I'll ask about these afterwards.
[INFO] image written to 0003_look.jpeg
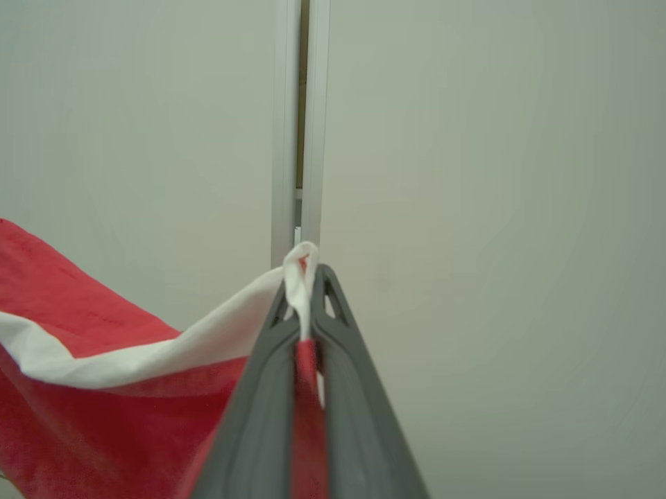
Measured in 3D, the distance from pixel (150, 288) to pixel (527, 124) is 66.4 cm.
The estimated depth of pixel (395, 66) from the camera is 50.6 cm.
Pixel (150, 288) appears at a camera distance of 61.0 cm.
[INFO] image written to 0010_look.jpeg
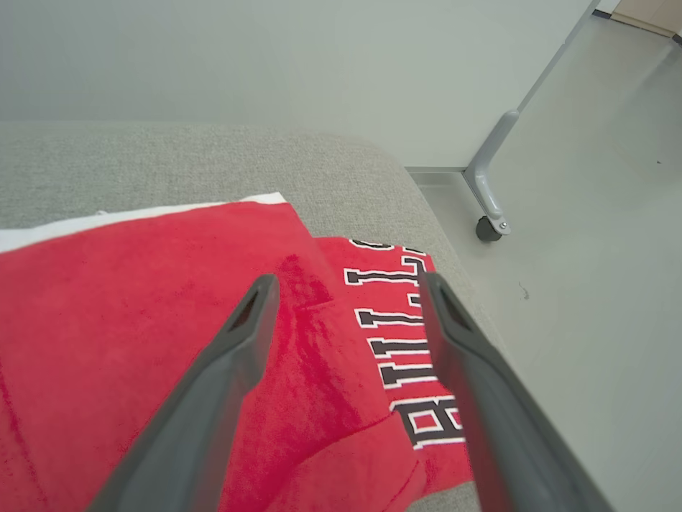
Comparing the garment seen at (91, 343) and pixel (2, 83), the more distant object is pixel (2, 83).
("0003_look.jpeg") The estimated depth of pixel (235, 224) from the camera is 57.0 cm.
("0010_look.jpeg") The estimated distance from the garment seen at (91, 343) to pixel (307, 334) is 10.0 cm.
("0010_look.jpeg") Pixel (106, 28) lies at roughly 44.5 cm from the camera.
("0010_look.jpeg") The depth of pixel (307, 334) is 18.2 cm.
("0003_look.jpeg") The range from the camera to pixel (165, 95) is 56.1 cm.
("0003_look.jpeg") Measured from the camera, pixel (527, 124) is 48.9 cm away.
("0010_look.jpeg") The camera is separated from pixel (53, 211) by 20.3 cm.
